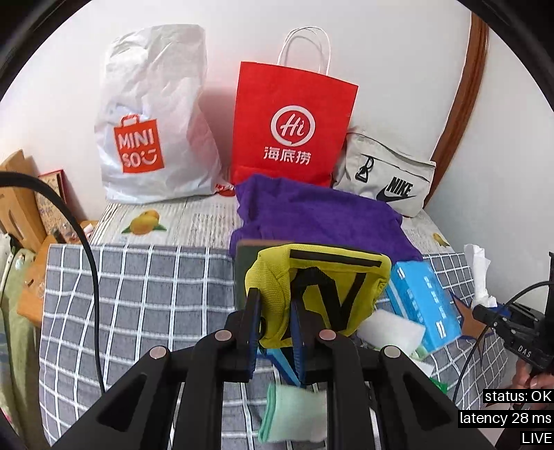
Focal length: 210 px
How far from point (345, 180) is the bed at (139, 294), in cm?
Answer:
47.9 centimeters
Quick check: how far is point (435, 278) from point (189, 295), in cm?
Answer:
39.1 centimeters
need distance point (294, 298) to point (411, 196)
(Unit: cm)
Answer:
55.0 centimeters
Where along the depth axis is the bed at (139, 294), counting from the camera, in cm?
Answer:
23.8 centimeters
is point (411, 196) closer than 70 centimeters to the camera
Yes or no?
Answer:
yes
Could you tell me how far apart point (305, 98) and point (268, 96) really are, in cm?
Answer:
6.9 centimeters
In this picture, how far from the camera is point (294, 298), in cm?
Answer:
10.4 centimeters
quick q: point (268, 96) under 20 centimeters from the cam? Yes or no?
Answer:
no
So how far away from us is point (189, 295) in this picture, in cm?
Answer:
25.5 centimeters
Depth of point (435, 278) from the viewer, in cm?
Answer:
28.6 centimeters
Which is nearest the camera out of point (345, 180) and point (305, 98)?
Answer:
point (305, 98)
